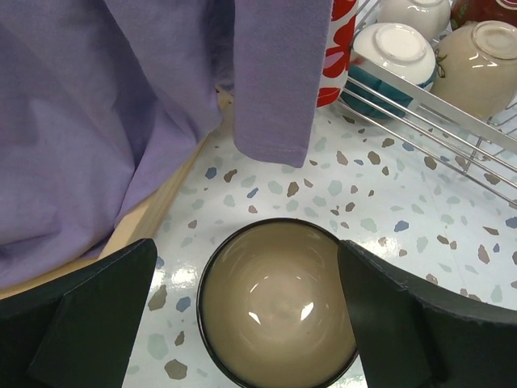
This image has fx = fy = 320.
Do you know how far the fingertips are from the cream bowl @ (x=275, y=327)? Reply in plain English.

Distance from the fingertips to the cream bowl @ (x=275, y=327): 0.142 metres.

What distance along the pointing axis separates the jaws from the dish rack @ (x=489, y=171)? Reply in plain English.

Moving straight along its axis, the tool tip reaches the level of the dish rack @ (x=489, y=171) after 0.172 metres.

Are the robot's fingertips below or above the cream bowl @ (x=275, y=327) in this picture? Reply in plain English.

In the picture, the robot's fingertips are above the cream bowl @ (x=275, y=327).

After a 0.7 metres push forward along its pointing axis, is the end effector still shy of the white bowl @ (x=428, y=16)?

Nope

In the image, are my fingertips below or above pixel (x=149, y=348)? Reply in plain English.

In the image, the fingertips are above pixel (x=149, y=348).

